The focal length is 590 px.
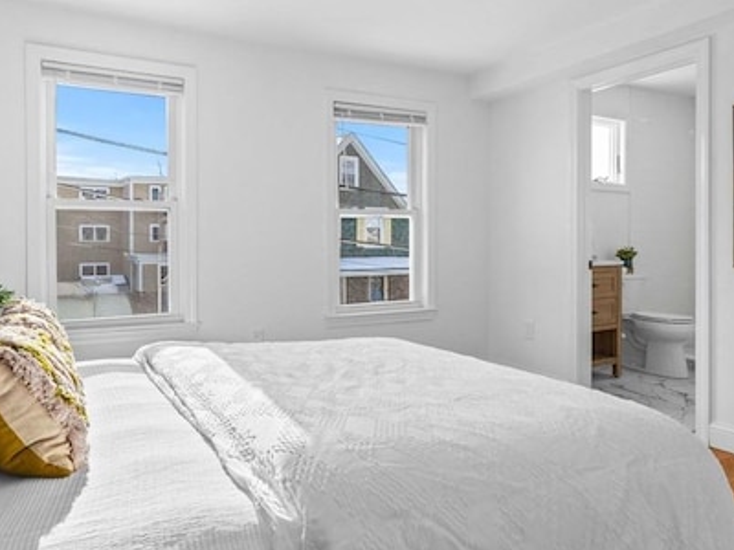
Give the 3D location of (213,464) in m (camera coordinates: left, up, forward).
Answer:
(0.35, -0.43, 1.34)

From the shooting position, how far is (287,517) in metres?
1.10

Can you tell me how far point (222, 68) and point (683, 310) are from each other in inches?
199

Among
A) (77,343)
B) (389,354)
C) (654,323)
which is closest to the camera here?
(389,354)

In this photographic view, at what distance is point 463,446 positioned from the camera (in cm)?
135

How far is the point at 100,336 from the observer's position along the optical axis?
350 cm

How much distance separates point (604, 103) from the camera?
5.65 metres

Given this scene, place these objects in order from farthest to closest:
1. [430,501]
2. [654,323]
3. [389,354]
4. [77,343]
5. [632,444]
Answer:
1. [654,323]
2. [77,343]
3. [389,354]
4. [632,444]
5. [430,501]

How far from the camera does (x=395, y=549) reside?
1.06 meters

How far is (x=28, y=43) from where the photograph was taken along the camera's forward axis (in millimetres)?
3215

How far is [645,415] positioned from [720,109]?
8.28 feet

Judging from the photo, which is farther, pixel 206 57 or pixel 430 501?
pixel 206 57

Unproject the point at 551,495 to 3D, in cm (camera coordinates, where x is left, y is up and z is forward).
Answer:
(-38, -46, 128)

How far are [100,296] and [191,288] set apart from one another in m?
0.56

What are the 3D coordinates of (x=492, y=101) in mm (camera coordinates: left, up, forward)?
(-1033, 1453, 5021)

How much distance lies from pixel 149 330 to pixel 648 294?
469cm

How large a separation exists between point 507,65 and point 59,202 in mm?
3318

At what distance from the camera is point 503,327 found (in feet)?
16.3

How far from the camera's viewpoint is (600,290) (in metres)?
5.08

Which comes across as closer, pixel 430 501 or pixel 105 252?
pixel 430 501

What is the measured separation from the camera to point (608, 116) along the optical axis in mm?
5693

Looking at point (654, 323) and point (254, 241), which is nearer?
point (254, 241)

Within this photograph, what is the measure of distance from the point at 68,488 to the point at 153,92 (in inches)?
119
